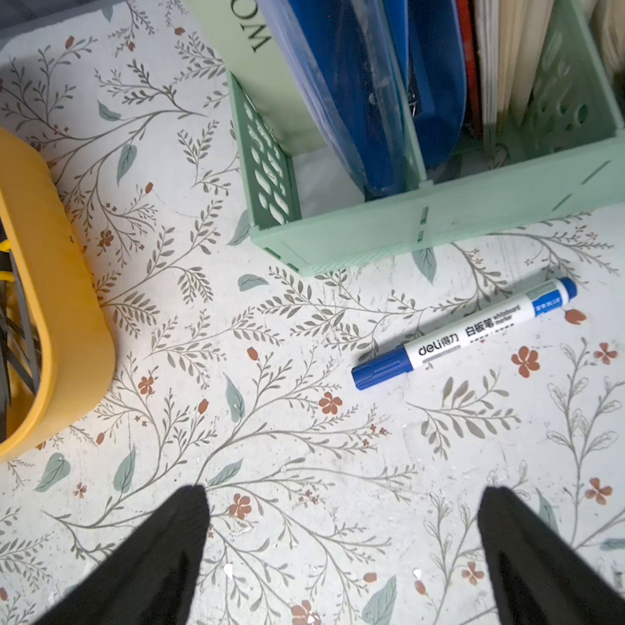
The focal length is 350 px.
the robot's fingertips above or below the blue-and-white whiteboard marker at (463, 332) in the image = below
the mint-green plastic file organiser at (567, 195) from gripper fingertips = 189 millimeters
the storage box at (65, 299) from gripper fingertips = 247 millimeters
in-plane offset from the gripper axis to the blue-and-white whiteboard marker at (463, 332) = 72 millimeters to the right and 26 millimeters down
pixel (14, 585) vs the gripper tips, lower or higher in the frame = lower
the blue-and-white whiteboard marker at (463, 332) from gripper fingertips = 150 millimeters
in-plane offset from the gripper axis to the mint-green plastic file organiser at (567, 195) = 120 millimeters to the right and 51 millimeters up
